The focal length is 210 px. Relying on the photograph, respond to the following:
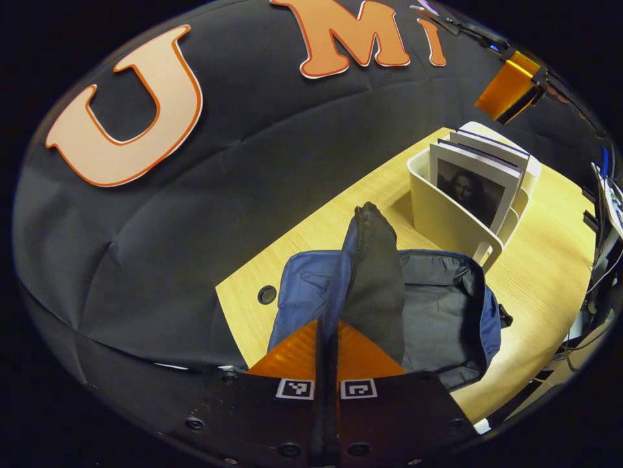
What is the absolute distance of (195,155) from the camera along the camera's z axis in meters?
0.303

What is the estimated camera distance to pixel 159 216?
0.338 m

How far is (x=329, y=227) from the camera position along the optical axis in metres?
0.564

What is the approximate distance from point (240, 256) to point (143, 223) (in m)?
0.291

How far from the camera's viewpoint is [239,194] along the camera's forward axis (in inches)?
16.52

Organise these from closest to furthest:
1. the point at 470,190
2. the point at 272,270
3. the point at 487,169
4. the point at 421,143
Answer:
1. the point at 487,169
2. the point at 470,190
3. the point at 272,270
4. the point at 421,143

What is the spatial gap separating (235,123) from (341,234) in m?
0.388

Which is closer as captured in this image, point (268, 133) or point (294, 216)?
point (268, 133)

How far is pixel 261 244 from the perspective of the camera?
0.571 meters

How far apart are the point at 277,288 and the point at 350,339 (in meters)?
0.420

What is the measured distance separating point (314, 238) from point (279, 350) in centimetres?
46.7

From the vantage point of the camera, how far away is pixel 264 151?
37.9 centimetres

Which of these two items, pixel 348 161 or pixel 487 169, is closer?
pixel 487 169

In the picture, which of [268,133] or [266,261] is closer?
[268,133]

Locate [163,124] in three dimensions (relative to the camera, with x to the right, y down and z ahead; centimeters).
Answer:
(-23.8, -19.8, 22.1)

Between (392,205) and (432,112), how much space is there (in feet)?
1.570

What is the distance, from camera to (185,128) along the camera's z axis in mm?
250

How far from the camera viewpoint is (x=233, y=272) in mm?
575

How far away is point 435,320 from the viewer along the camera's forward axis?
0.272m

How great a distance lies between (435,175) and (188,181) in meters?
0.462

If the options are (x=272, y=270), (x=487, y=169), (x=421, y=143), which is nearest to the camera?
(x=487, y=169)

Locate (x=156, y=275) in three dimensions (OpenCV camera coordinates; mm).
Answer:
(-378, 112, 390)

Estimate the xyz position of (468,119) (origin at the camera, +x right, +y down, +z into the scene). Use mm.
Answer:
(826, -704, 702)
